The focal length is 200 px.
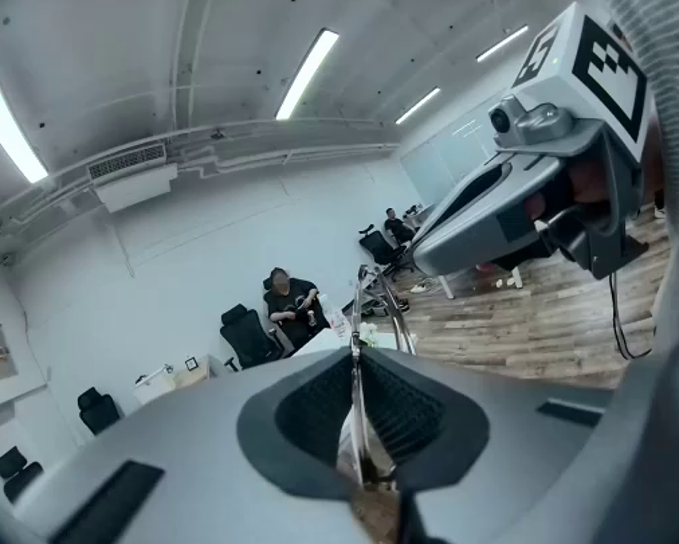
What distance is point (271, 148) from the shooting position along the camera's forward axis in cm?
300.9

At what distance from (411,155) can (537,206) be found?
20.214ft

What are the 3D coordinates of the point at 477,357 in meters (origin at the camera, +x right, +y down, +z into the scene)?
(0.943, 0.627, 1.209)

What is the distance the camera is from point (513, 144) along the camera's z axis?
0.345 ft

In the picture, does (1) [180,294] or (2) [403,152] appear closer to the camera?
(1) [180,294]

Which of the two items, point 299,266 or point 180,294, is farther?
point 299,266

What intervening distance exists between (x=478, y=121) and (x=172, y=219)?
6328 mm

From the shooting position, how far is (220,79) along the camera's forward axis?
176.9 cm

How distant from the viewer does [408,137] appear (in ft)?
15.522

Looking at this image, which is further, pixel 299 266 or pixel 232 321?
pixel 299 266

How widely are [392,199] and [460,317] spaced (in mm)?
4058

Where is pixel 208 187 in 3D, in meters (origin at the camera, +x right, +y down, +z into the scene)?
(-2.034, -1.246, 2.673)

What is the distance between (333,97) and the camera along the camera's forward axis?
3262 mm

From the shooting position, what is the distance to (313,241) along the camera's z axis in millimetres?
3499

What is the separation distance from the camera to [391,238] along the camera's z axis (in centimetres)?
440.9

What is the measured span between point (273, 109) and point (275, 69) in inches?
30.54

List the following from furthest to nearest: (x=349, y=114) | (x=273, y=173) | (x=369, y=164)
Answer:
(x=369, y=164), (x=349, y=114), (x=273, y=173)

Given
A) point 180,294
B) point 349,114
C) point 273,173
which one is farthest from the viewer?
point 349,114

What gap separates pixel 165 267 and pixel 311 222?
2.380 meters

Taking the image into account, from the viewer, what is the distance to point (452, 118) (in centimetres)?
371.2

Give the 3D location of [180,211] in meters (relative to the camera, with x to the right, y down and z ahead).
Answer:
(-2.280, -0.797, 2.419)

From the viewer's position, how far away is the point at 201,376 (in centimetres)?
150.7

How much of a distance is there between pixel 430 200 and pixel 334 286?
3835 millimetres
